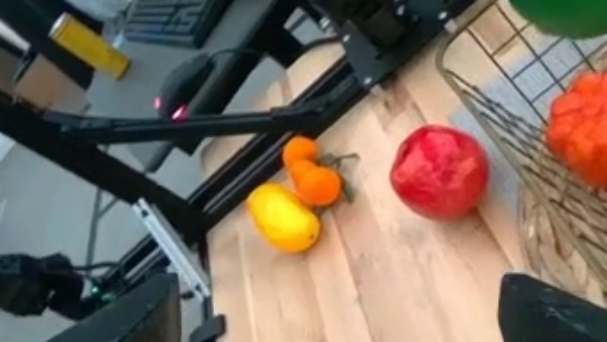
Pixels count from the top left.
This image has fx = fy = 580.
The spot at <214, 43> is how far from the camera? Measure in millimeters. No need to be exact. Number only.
942
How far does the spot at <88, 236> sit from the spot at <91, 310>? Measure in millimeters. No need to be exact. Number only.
2578
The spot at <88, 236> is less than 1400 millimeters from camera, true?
no
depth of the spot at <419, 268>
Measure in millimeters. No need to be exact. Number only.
513
